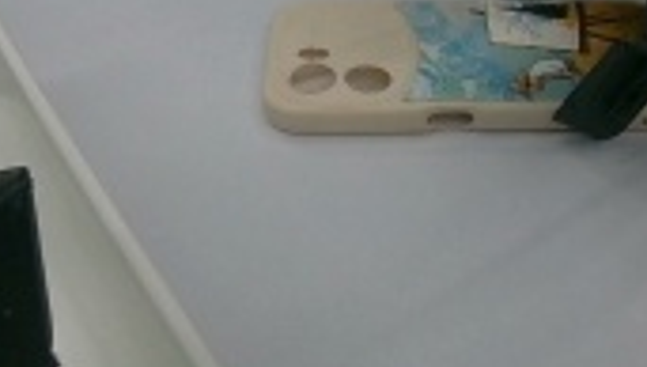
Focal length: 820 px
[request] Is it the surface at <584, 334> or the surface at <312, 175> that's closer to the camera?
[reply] Looks like the surface at <584, 334>.
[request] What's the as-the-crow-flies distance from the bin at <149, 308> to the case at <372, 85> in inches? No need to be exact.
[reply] My estimate is 7 inches.
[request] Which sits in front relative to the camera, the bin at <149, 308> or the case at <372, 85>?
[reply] The bin, it seems.
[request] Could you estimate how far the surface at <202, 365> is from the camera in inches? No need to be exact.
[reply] The camera is 5 inches from the surface at <202, 365>.
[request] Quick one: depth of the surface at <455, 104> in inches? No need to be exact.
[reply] It's about 12 inches away.
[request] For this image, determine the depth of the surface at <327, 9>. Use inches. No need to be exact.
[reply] Approximately 14 inches.
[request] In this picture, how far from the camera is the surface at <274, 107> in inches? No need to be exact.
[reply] Maybe 12 inches.
